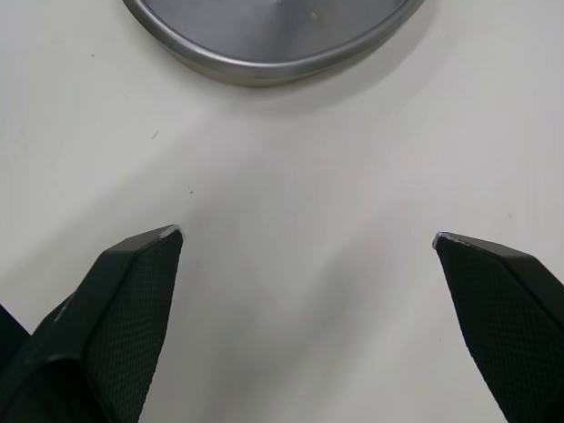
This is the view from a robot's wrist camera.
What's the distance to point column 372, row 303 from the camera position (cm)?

14.9 centimetres

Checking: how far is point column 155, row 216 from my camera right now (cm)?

14.8 centimetres

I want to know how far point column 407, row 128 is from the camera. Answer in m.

0.174 metres

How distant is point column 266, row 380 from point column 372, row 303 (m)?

0.053 metres

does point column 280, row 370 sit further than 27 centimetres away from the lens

No

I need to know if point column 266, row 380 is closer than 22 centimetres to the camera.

Yes

